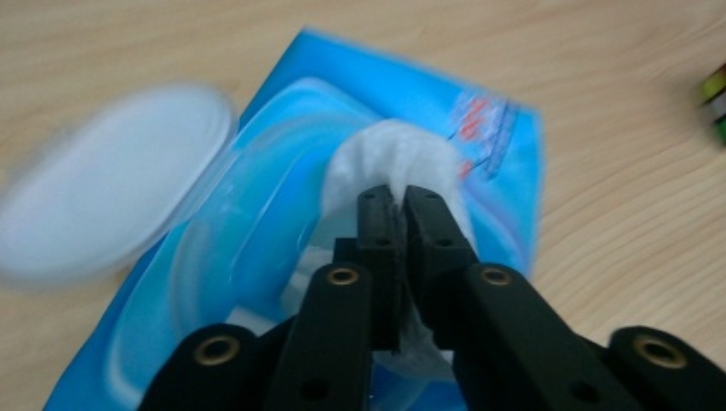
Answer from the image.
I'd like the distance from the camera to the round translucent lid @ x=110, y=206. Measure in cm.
I'd estimate 19 centimetres.
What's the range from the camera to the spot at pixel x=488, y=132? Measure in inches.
6 inches.
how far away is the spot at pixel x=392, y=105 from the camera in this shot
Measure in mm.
That's 142 millimetres.
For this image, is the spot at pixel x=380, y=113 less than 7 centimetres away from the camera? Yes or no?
No
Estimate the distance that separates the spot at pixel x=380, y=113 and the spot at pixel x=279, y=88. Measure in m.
roughly 0.04 metres
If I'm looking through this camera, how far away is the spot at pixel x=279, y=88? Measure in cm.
I'd say 14 centimetres.
